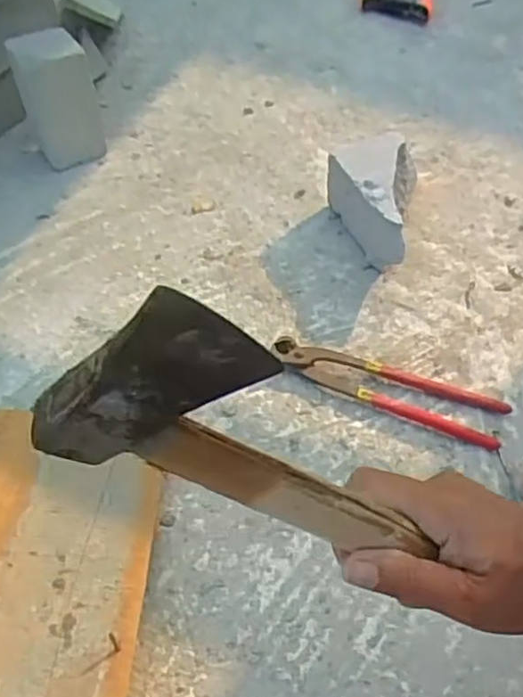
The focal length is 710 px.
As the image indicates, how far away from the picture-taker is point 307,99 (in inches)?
39.43

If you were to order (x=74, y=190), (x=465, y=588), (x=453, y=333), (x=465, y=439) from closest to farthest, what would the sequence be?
1. (x=465, y=588)
2. (x=465, y=439)
3. (x=453, y=333)
4. (x=74, y=190)

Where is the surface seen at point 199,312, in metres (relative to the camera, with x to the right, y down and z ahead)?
(-0.018, -0.010, 0.212)

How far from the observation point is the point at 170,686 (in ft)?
1.756

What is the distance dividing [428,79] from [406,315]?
453 millimetres

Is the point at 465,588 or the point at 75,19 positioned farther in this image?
the point at 75,19

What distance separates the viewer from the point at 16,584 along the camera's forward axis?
52.5cm

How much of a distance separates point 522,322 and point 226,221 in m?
0.359

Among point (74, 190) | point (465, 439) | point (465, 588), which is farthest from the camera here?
point (74, 190)

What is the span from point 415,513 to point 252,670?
27.7 cm

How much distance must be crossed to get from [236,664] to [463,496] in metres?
0.288

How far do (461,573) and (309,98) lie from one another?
31.51 inches

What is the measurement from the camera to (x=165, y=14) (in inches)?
44.36

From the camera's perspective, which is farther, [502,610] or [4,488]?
[4,488]

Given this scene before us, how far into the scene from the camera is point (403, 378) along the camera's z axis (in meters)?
0.705

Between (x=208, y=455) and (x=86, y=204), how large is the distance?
0.665m

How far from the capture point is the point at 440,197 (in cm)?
89.2

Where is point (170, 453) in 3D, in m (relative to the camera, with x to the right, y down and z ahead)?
(-0.035, 0.040, 0.269)

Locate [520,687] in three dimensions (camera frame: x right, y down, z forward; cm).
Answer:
(20.5, 26.8, 52.7)

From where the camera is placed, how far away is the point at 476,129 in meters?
0.979

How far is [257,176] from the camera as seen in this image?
90.8 centimetres

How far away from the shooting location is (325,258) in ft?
2.697

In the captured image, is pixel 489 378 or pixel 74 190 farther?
pixel 74 190
